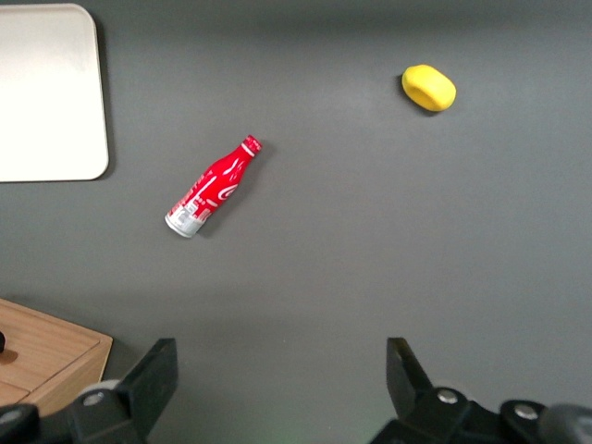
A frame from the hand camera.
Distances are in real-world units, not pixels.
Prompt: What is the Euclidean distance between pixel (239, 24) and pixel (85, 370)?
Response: The distance is about 59.1 cm.

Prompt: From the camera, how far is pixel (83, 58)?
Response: Its depth is about 56.6 cm.

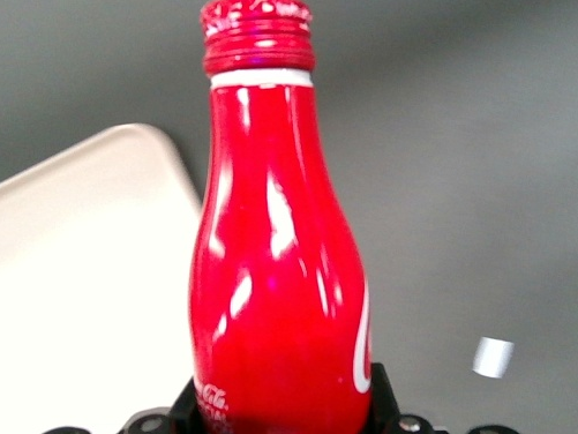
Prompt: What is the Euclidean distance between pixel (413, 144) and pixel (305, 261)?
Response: The distance is about 26.4 cm.

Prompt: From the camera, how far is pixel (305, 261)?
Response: Its depth is about 10.1 cm.

